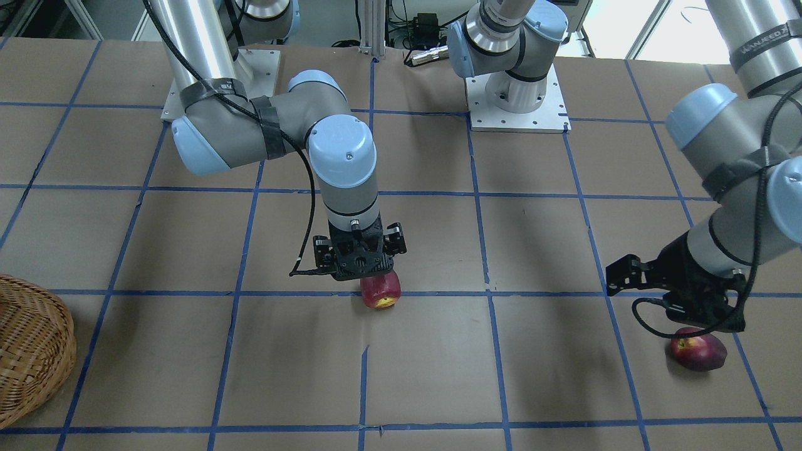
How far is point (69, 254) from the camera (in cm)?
86.6
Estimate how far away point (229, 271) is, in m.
0.86
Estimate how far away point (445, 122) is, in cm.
108.7
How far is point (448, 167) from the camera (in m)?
1.02
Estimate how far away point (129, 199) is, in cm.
93.6
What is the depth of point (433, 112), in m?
1.09
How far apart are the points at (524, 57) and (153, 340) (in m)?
0.94
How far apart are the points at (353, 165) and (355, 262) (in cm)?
15.3
